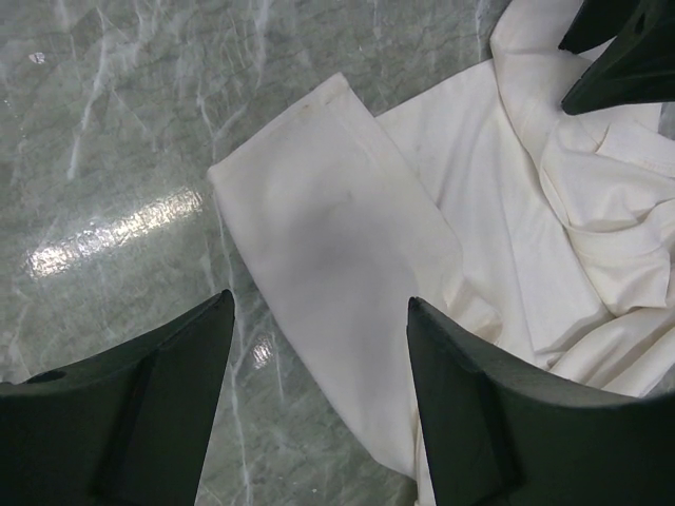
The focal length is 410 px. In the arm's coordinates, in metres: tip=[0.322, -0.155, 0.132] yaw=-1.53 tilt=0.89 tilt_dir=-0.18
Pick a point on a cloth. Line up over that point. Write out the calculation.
Cloth: pixel (477, 200)
Going straight down, the gripper lands at: (279, 279)
Offset right in the image ≈ 0.139 m
Offset up in the image ≈ 0.055 m
Image right, in the arm's axes = (cos(yaw), sin(yaw)) = (cos(-1.53), sin(-1.53)) = (0.041, -0.999)
Image up, in the arm's axes = (-sin(yaw), cos(yaw)) = (0.999, 0.041)
Move = offset right × image right + offset up × image up = 0.139 × (0.041, -0.999) + 0.055 × (0.999, 0.041) = (0.061, -0.137) m
Goal = tip + move = (0.322, -0.155) + (0.061, -0.137) = (0.383, -0.292) m
Distance to move = √(0.061² + (-0.137)²) = 0.150 m
Lined up before the move (within 0.02 m)? 0.150 ≥ 0.02, so no
